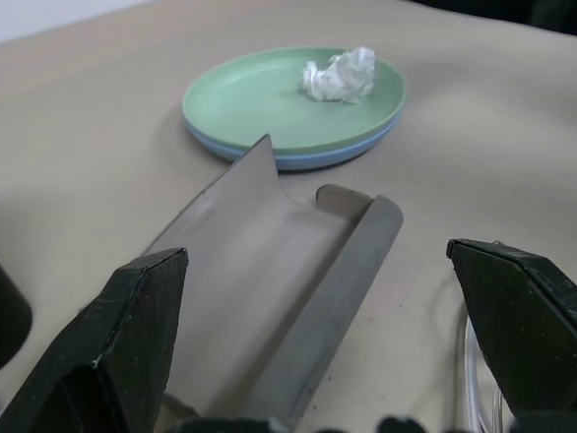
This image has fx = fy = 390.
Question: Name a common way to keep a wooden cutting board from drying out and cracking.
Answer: Rub it with food-grade mineral oil.

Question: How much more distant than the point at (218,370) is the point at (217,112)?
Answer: Around 17.0 centimeters.

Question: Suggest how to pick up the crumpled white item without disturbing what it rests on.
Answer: Pinch it gently and lift straight up.

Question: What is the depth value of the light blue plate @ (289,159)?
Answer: Around 26.7 centimeters.

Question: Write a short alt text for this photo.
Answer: A gripper's view of a curled grey sheet and two stacked plates on a pale table.

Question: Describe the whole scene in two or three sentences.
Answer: A green plate stacked on a blue one sits on a pale tabletop, with a crumpled white piece of tissue or similar material on top. In front of the plates is a grey, sheet-like object with curled edges, and dark gripper fingers frame the view on both sides. Part of a dark object shows at the left edge, and something clear and curved is partly visible at the lower right.

